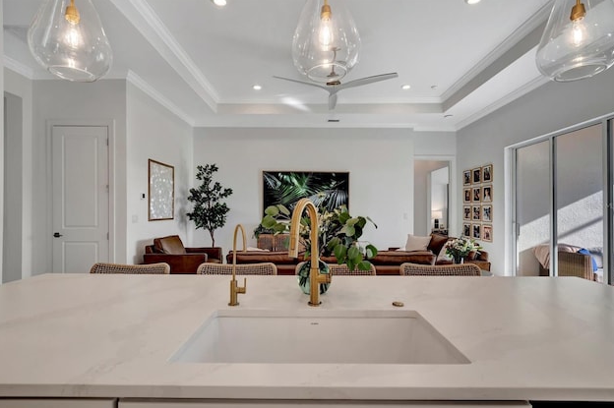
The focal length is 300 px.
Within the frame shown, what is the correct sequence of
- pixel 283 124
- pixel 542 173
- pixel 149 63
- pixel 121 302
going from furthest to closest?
pixel 283 124, pixel 542 173, pixel 149 63, pixel 121 302

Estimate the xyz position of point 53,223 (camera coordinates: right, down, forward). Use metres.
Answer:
(-3.01, 0.24, 3.54)

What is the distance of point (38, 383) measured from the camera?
0.56m

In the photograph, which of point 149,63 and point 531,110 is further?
point 531,110

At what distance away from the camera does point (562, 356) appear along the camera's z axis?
2.22 ft

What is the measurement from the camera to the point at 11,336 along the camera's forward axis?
763 mm

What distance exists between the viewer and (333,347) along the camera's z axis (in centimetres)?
100

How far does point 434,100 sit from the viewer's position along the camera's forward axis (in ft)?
16.4

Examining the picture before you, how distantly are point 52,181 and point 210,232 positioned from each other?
251 centimetres

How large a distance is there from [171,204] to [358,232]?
14.6 ft

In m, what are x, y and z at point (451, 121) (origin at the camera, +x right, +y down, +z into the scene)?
(2.64, -1.51, 5.51)

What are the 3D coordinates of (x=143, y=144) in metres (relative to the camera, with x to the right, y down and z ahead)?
(-2.17, -0.79, 3.95)

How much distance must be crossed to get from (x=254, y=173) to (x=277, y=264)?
3.32 meters

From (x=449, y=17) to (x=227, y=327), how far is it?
328 cm

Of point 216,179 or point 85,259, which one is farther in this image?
point 216,179

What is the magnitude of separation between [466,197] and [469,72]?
7.96ft

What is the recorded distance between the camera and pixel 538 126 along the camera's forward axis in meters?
3.88

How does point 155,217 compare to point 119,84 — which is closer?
point 119,84

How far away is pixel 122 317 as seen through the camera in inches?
35.7

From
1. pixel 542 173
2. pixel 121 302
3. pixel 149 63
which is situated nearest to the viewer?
pixel 121 302

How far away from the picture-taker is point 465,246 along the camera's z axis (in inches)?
141

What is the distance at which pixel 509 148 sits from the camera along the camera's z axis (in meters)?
4.53

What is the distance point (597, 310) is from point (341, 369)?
95 centimetres
